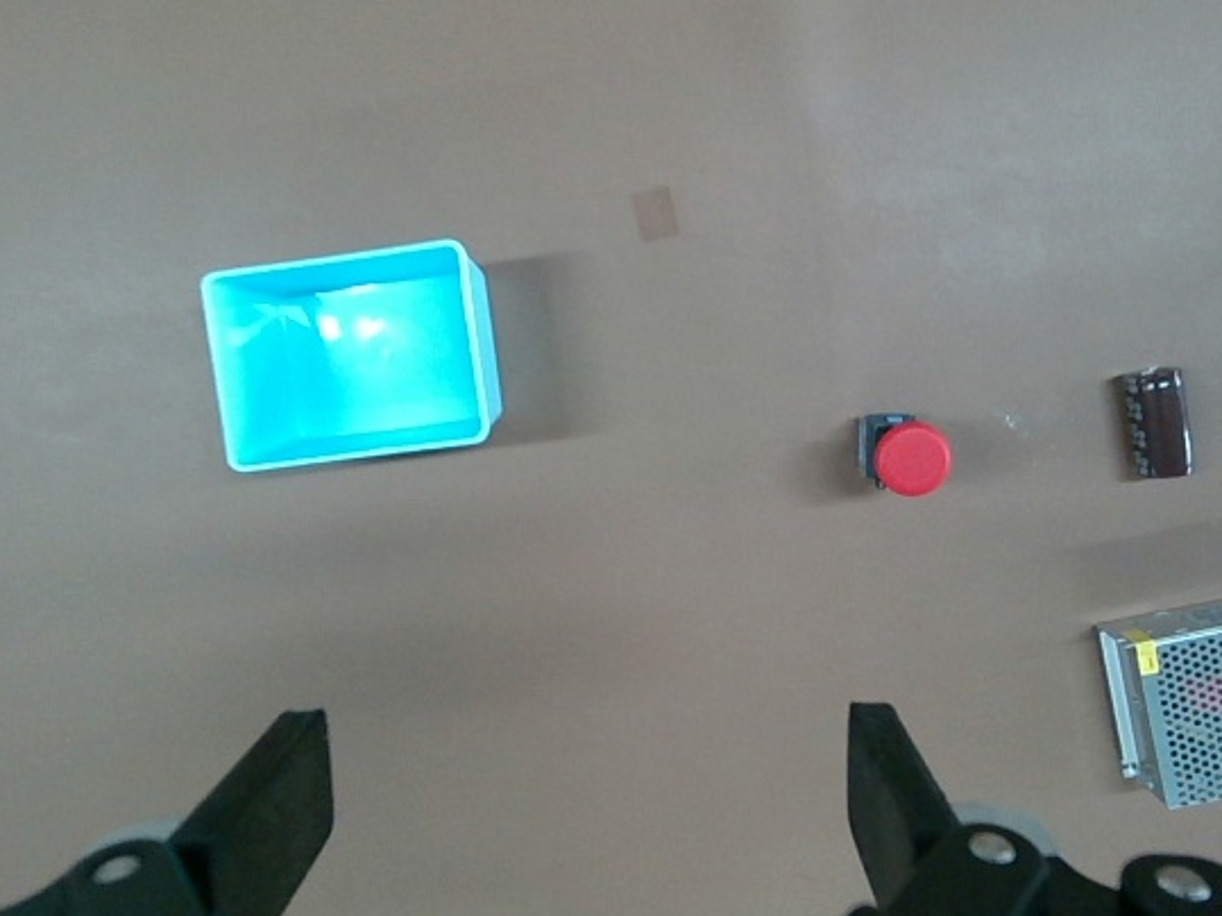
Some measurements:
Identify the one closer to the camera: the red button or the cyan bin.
The red button is closer to the camera.
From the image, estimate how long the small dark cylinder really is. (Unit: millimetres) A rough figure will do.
close to 63 mm
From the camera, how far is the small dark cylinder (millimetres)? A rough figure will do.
About 500 mm.
